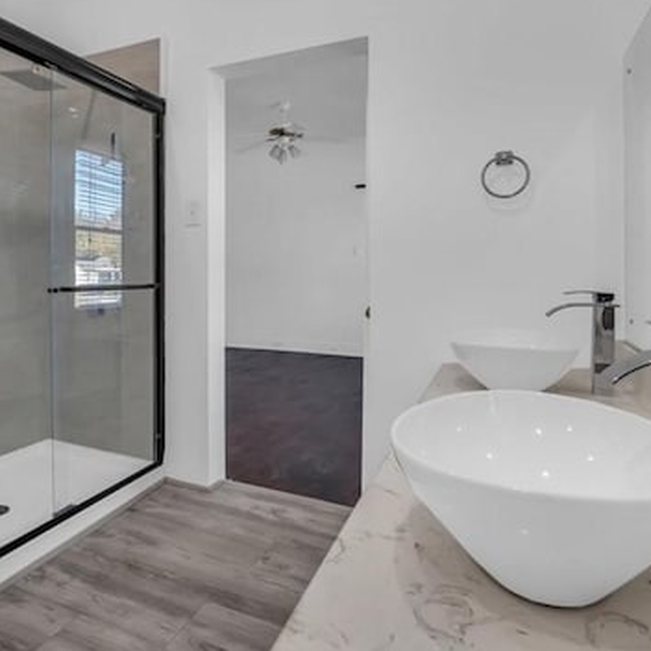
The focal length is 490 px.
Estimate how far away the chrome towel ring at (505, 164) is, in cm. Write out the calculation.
Opposite edges: (479, 175), (531, 175)
Real span ≈ 19.7 cm
Span in the image = 531 - 479 = 52 px
Distance from the camera = focal length × real span / span in the image = 490 × 19.7 / 52 = 185.6 cm
